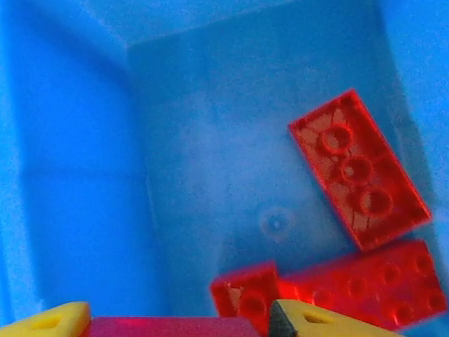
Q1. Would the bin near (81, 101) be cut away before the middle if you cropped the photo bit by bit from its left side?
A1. Yes

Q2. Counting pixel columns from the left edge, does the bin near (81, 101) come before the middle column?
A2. Yes

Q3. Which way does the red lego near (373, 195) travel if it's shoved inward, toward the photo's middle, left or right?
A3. Left

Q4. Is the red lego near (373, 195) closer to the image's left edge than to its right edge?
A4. No

